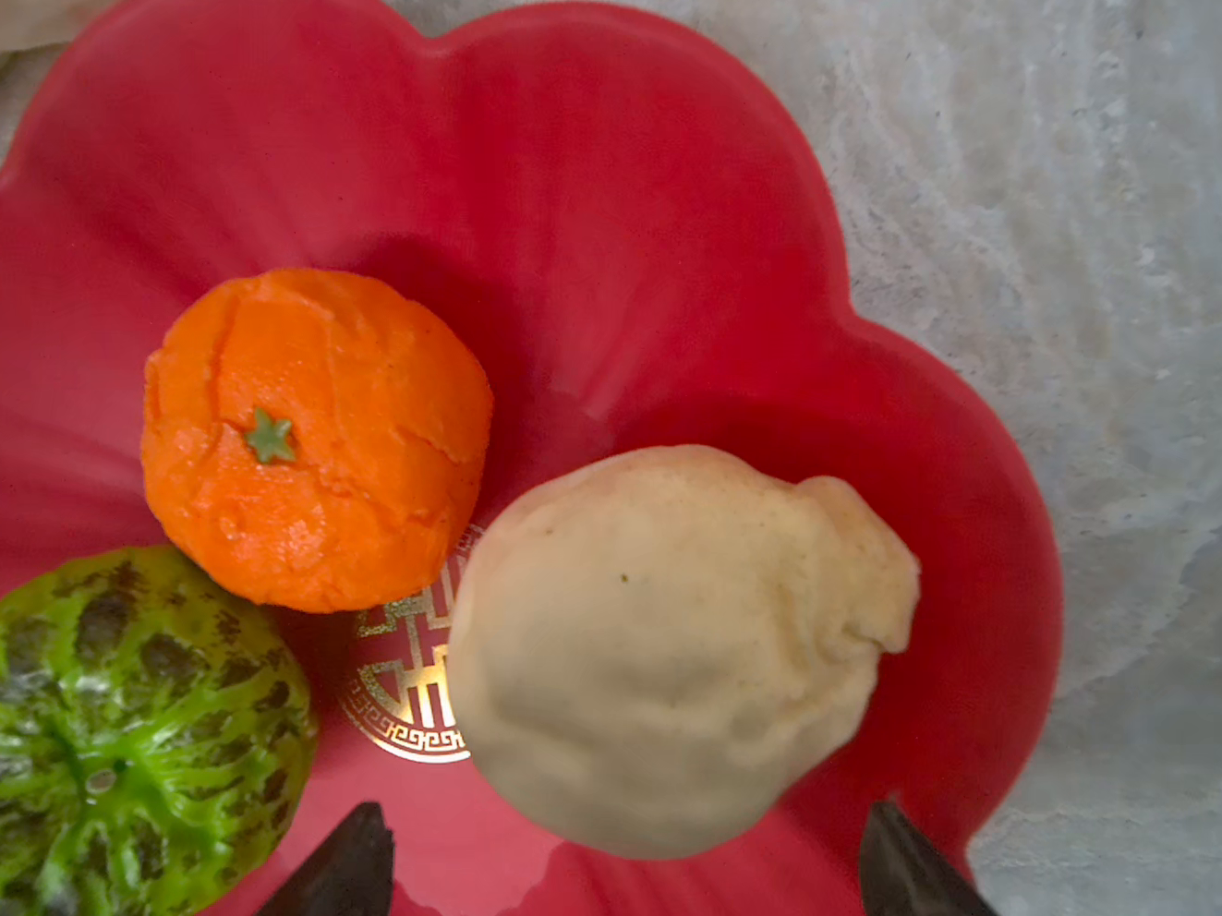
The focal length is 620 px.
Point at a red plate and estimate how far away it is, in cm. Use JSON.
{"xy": [628, 128], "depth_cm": 11.9}
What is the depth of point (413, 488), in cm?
11.9
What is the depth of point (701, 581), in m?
0.10
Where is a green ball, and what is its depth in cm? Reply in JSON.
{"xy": [72, 768], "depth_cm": 10.8}
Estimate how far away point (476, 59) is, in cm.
11.5
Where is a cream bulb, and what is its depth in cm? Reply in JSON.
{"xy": [668, 647], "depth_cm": 10.2}
